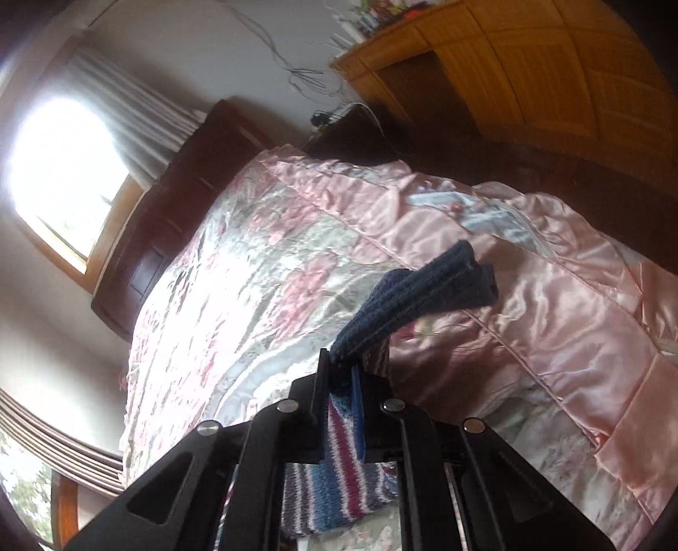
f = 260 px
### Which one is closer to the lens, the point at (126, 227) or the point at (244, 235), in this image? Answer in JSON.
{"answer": "point at (244, 235)"}

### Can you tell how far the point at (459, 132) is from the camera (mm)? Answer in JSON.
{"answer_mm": 1185}

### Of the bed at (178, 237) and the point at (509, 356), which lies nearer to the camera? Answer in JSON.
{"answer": "point at (509, 356)"}

